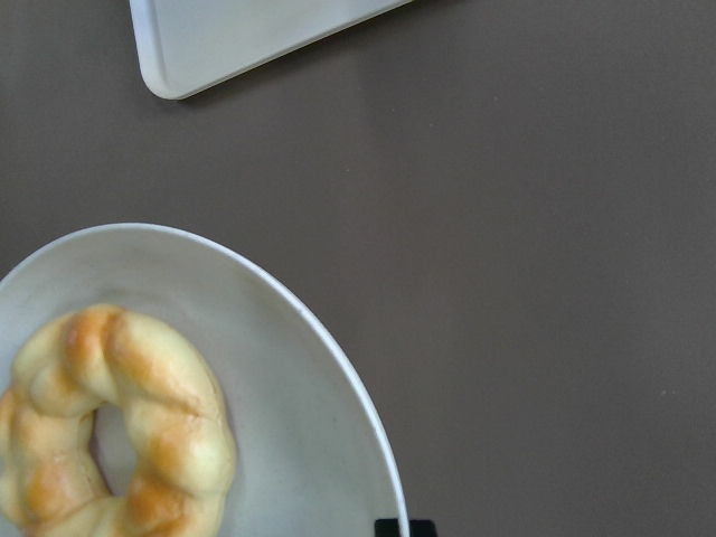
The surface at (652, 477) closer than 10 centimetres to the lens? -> No
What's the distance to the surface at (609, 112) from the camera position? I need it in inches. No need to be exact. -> About 11 inches.
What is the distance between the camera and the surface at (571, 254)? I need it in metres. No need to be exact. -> 0.30 metres from the camera.
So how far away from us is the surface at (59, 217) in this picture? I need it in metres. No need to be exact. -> The camera is 0.47 metres from the surface at (59, 217).
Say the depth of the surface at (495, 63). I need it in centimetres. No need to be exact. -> It's roughly 32 centimetres from the lens.
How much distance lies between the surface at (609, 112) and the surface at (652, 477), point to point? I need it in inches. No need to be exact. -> I get 8 inches.
